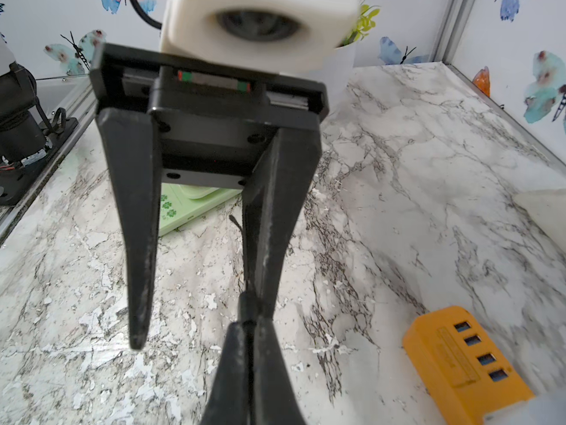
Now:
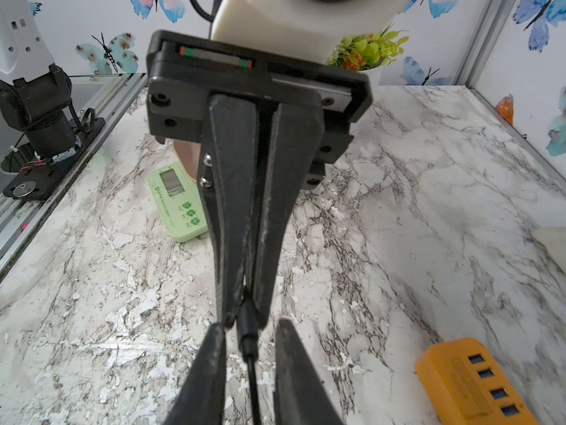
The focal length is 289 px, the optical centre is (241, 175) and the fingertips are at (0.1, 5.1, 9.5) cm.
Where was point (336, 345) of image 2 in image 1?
[321, 327]
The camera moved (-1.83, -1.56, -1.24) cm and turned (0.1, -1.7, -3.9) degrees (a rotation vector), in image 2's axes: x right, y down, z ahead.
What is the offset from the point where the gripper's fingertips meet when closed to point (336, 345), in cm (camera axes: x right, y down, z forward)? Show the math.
Same point in image 1: (321, 327)
Lens distortion: small
Corrected for the turn = (321, 327) rotated by (-0.1, 1.7, 3.9) degrees = (320, 334)
Parallax in x = 320 − 336 = -16 px
Pixels from centre = 320 − 241 = 79 px
Depth = (focal length × move right − pixels from centre × move ahead) / parallax = (289 × (-1.83) − 79 × (-1.24)) / (-16) = (-528.87 − (-97.96)) / (-16) = -430.91 / (-16) = 26.9 cm
Right of the camera ≈ 8.8 cm
Down from the camera ≈ 14.8 cm
Offset = (right, down, depth) − fingertips = (8.8, 14.8, 26.9) − (0.1, 5.1, 9.5) = (8.7, 9.7, 17.4) cm
Between the fingers? no
